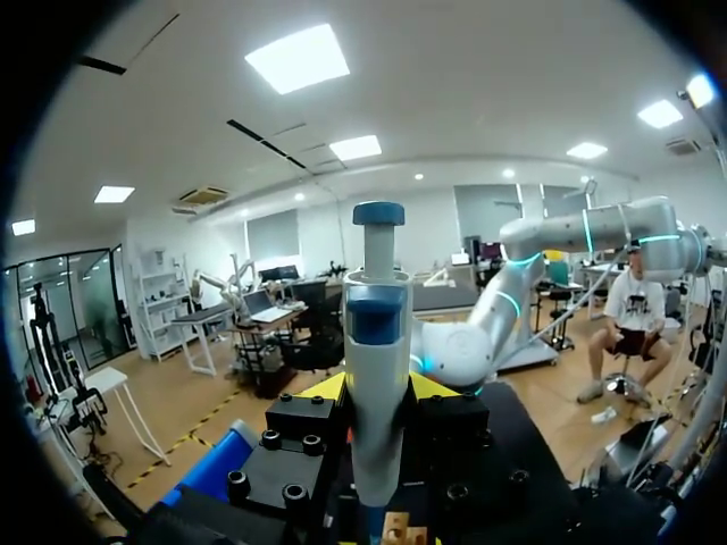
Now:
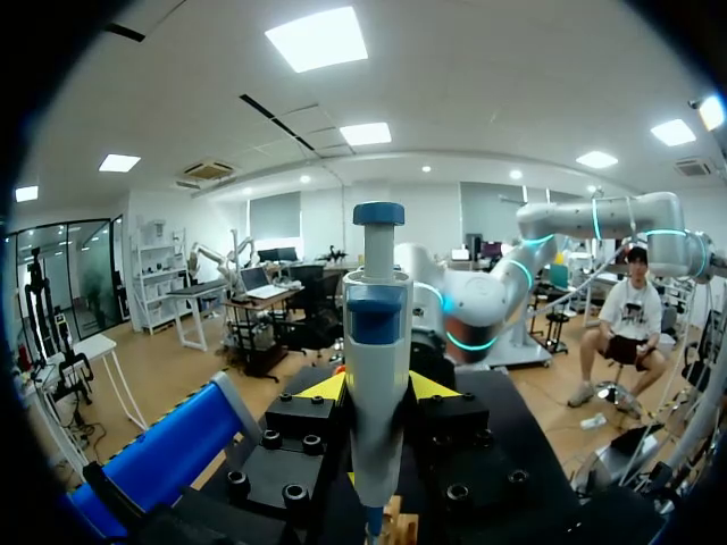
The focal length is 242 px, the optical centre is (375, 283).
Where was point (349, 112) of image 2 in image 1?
[337, 128]
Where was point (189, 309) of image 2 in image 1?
[195, 334]
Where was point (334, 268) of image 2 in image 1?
[336, 283]
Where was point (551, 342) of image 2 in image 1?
[557, 339]
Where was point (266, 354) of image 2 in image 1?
[275, 375]
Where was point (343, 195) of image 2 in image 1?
[339, 210]
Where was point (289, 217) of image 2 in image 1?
[287, 236]
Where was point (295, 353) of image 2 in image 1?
[304, 372]
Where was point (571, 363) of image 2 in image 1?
[579, 359]
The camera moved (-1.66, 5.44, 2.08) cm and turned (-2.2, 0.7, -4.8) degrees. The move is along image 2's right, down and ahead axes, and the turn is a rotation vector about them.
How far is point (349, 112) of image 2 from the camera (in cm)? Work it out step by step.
Same point in image 1: (337, 128)
Lens distortion: too large to triangulate
Estimated depth ~ 215.5 cm
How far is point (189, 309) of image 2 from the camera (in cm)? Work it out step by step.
Same point in image 1: (195, 334)
Lens distortion: too large to triangulate
Estimated depth ~ 368.8 cm
